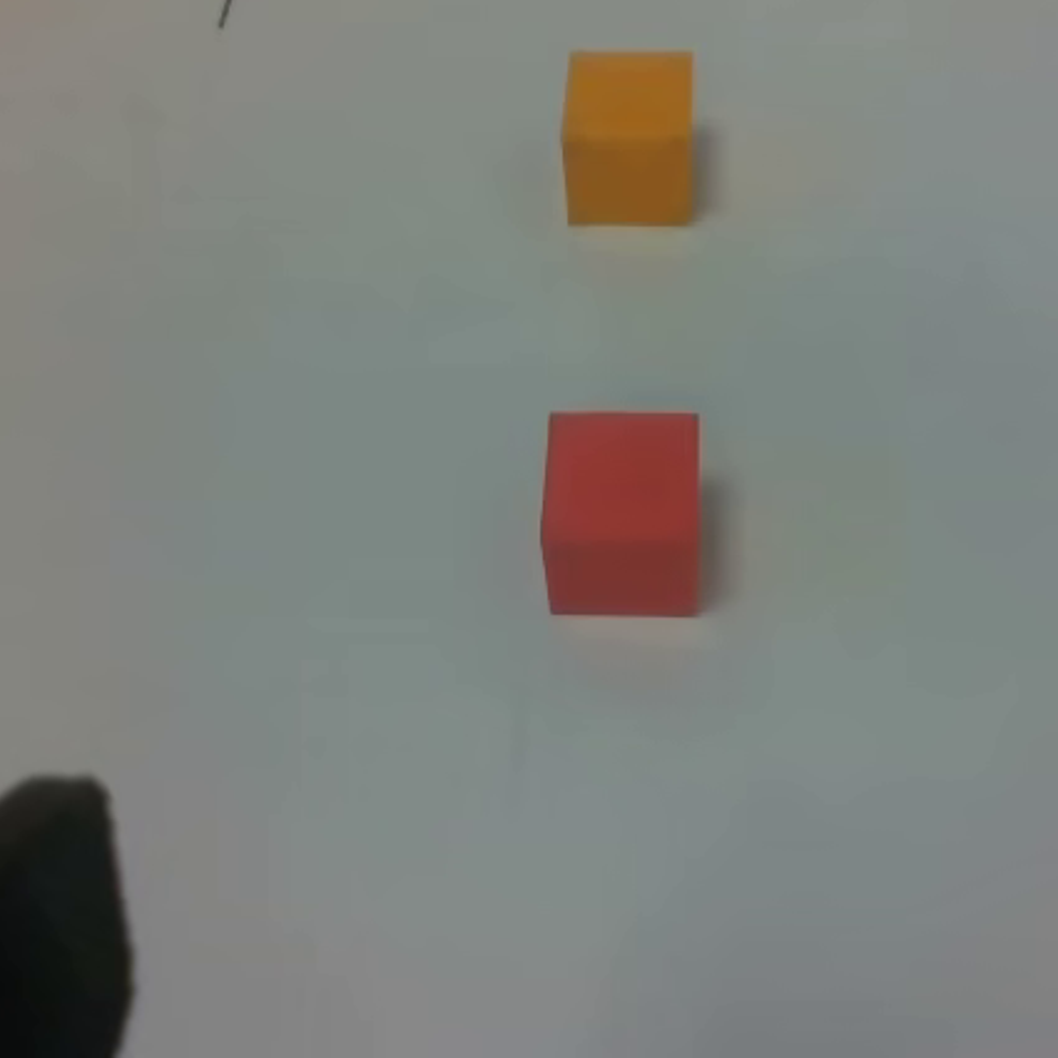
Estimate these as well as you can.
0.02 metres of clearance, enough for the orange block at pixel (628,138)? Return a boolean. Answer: False
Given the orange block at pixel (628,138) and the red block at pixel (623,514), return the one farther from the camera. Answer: The orange block
